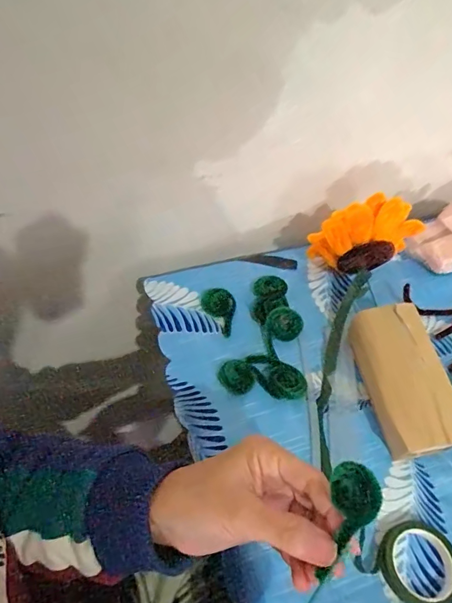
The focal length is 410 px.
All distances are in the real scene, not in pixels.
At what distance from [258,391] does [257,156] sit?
24.4 centimetres

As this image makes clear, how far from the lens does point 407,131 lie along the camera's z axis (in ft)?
1.52

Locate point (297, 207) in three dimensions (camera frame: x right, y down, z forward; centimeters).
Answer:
(8.7, -11.5, 50.8)

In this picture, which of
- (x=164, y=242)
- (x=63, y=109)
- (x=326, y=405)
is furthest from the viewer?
(x=164, y=242)

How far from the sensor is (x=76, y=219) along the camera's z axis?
16.61 inches

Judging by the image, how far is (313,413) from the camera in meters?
0.39

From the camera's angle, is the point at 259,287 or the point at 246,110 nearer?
the point at 246,110

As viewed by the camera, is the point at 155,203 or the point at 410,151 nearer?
the point at 155,203

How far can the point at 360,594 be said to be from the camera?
0.30m

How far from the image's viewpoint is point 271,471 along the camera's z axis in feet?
0.80

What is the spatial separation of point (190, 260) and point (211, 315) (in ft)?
0.36

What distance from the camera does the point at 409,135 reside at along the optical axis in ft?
1.54

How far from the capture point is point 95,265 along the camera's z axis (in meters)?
0.48

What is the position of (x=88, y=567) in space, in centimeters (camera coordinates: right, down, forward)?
(-9.0, 17.5, 26.6)

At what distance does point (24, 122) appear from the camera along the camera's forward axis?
294 mm

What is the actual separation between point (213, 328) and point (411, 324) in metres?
0.19

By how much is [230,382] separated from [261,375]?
0.102ft

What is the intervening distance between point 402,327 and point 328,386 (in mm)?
89

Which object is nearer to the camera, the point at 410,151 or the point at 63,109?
the point at 63,109

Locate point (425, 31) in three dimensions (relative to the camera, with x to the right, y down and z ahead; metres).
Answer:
(0.183, -0.247, 0.386)

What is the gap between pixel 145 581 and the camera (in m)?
0.48

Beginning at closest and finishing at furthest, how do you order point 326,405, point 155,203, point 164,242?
1. point 326,405
2. point 155,203
3. point 164,242

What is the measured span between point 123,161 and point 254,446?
270 mm
